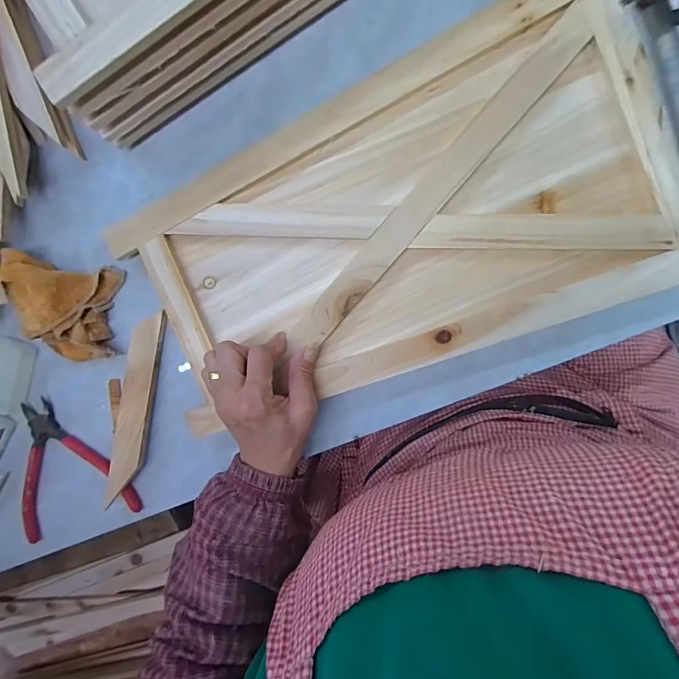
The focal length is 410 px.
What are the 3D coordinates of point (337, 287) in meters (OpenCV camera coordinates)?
(-0.001, -0.045, 0.347)

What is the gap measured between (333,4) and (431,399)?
1.110ft

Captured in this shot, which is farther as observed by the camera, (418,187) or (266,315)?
(266,315)

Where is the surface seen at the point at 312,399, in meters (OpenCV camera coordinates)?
(-0.022, 0.050, 0.336)

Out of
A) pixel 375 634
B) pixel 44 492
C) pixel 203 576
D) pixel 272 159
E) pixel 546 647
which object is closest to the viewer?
pixel 546 647

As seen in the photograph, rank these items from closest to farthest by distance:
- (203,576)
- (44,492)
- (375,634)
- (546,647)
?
1. (546,647)
2. (375,634)
3. (203,576)
4. (44,492)

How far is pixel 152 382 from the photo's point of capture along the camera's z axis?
1.277 feet

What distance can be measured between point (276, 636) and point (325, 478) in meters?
0.203

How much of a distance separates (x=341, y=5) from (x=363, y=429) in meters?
0.358

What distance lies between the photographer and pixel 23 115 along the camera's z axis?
1.211 feet

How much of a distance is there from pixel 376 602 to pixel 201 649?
18.5cm

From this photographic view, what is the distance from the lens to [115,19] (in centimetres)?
28.1

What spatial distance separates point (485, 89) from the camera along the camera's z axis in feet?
1.045

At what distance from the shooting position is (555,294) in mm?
325

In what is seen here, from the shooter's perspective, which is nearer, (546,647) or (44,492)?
(546,647)

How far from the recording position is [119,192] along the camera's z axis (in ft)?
1.275

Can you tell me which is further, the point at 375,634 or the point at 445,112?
the point at 445,112

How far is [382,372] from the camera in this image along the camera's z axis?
35.5 cm

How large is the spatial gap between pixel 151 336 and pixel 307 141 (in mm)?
224

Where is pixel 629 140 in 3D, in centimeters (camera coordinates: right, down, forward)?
(22.2, -15.3, 31.2)

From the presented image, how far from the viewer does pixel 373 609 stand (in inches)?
7.79

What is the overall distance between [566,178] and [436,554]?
295 mm

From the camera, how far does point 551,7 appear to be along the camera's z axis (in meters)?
0.305
